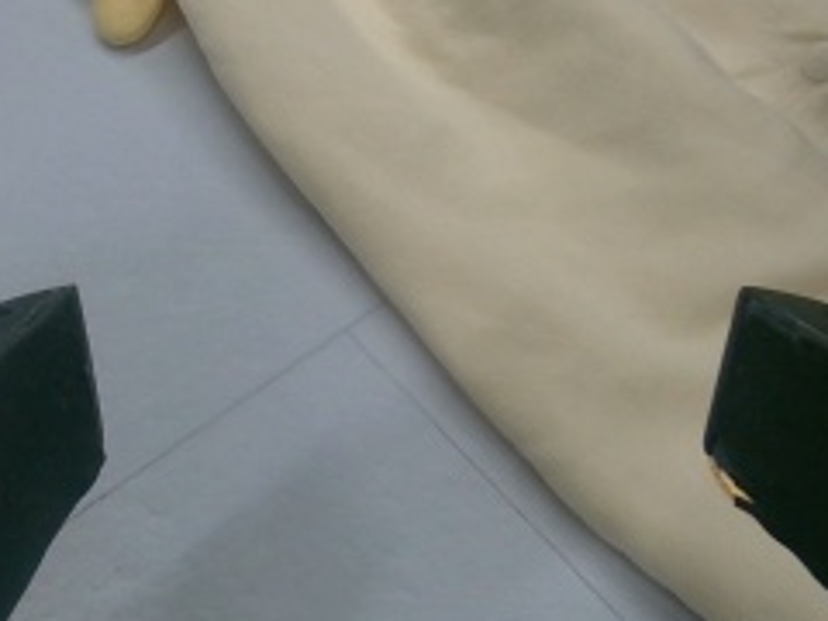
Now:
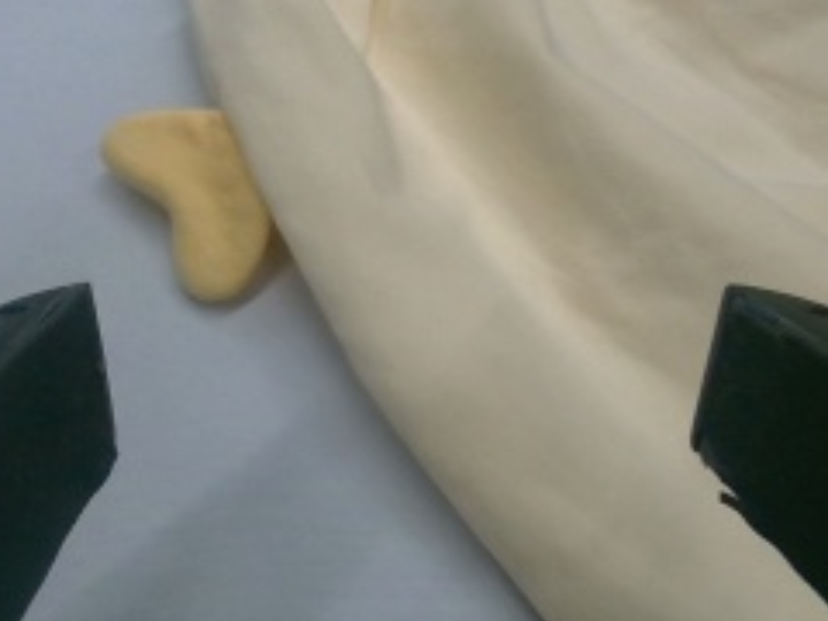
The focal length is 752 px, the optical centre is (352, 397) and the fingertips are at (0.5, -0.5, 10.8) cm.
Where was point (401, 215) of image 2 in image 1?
out of view
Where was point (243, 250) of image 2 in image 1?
[143, 4]
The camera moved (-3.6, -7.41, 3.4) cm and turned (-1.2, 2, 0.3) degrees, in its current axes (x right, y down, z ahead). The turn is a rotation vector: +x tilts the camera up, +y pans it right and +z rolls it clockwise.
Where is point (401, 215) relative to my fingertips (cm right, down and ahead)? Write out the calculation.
Same point in image 1: out of view, so can't triangulate
Estimated depth ~ 15.1 cm
Right of the camera = (x - centre x) * depth / focal length = (401 - 352) * 15.1 / 752 = 1.0 cm
Down from the camera = (y - centre y) * depth / focal length = (215 - 397) * 15.1 / 752 = -3.7 cm
From the fingertips = (right, down, depth) - fingertips = (1.0, -3.7, 15.1) - (0.5, -0.5, 10.8) = (0.5, -3.2, 4.3) cm
Would the fingertips close on that exact spot? no
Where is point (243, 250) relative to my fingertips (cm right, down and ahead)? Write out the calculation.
Same point in image 1: (143, 4)
Lens distortion: small
With the camera's turn undone = (143, 4) rotated by (1.2, -2, -0.3) degrees = (110, -19)
Disparity in y = -19 - 250 = -269 px
Pixels from centre = -19 - 397 = -416 px
Depth = (focal length * move down - pixels from centre * move ahead) / disparity = (752 * (-7.41) - (-416) * 3.4) / (-269) = (-5572.32 - (-1414.4)) / (-269) = -4157.92 / (-269) = 15.5 cm
Right of the camera = (x - centre x) * depth / focal length = (243 - 352) * 15.5 / 752 = -2.2 cm
Down from the camera = (y - centre y) * depth / focal length = (250 - 397) * 15.5 / 752 = -3.0 cm
From the fingertips = (right, down, depth) - fingertips = (-2.2, -3.0, 15.5) - (0.5, -0.5, 10.8) = (-2.7, -2.5, 4.7) cm
Would the fingertips close on that exact spot? no
